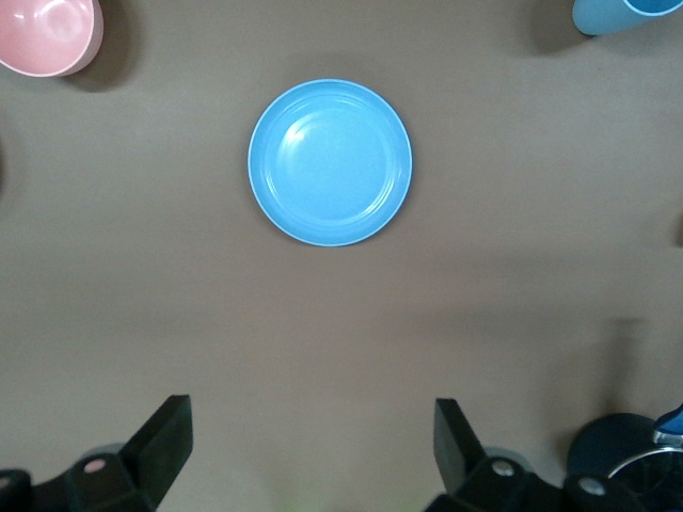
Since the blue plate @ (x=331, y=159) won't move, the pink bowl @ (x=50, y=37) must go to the right in the image to meet it.
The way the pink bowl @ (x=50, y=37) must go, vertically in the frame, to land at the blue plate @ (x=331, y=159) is down.
